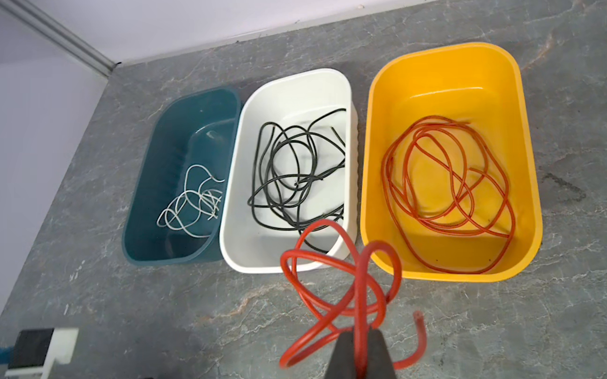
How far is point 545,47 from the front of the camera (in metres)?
0.341

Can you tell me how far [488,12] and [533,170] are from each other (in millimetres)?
265

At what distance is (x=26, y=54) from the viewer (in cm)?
74.0

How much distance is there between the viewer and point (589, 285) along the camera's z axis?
25.8 centimetres

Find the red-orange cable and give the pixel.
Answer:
(362, 282)

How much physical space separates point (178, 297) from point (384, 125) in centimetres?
36.2

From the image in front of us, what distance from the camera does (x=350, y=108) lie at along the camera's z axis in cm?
37.1

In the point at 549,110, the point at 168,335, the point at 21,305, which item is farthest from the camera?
the point at 21,305

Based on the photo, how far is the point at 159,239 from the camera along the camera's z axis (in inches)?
20.25

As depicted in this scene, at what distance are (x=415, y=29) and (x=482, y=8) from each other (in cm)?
9.7

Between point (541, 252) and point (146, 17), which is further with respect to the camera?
point (146, 17)

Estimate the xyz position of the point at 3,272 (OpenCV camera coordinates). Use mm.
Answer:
(-535, 138, 694)

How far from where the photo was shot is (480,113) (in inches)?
13.79

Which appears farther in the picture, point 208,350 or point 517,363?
point 208,350

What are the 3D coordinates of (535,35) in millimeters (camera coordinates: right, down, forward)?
(299, -186, 351)

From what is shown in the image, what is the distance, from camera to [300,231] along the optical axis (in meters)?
0.411

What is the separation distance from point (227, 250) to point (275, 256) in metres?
0.063

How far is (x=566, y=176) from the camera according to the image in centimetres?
29.0
